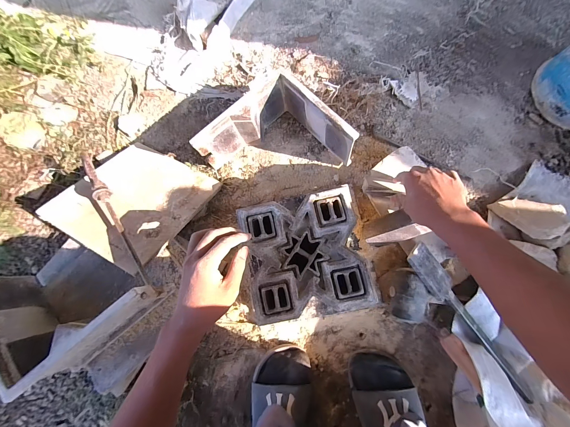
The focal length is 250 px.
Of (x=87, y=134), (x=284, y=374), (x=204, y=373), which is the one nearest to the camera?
(x=284, y=374)

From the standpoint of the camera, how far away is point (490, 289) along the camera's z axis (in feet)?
0.992

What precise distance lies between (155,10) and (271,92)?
46.5 centimetres

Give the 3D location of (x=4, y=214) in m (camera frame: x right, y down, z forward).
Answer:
(-0.653, 0.003, 0.592)

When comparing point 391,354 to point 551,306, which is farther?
point 391,354

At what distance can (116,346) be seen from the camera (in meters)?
0.477

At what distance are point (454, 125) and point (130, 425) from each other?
2.433ft

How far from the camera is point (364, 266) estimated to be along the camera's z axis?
0.406 meters

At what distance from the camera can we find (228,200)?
1.924 ft

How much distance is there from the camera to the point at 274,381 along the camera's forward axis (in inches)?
19.07

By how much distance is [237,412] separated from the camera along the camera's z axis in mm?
513

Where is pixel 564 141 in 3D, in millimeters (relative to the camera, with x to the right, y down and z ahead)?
(578, -149, 526)

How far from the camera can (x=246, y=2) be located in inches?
25.67

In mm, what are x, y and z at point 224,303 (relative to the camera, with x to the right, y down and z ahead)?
(-80, 119, 337)

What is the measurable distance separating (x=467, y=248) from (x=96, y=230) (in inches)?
23.88

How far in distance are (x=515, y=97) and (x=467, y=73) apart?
0.112m

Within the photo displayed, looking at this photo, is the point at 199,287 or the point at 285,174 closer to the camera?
the point at 199,287

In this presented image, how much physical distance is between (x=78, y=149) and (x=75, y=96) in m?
0.158

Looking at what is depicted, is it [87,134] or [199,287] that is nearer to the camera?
[199,287]

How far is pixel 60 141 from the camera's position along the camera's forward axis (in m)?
0.622

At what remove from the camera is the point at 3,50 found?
60.4 centimetres

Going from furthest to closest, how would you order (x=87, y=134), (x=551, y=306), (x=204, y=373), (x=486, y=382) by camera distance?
(x=87, y=134)
(x=204, y=373)
(x=486, y=382)
(x=551, y=306)

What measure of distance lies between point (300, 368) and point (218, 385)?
7.33 inches
